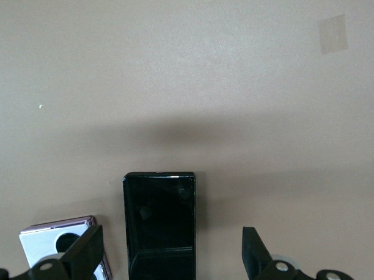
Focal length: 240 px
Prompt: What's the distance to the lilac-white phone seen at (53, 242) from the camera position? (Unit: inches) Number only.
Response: 9.3

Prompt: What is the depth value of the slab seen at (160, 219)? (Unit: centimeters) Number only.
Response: 23.4

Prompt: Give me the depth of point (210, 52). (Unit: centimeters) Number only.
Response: 21.5

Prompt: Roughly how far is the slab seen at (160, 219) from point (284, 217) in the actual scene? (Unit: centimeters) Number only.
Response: 12.8

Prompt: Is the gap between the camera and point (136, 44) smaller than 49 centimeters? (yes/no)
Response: Yes.

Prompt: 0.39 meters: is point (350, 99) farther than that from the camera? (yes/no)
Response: No.

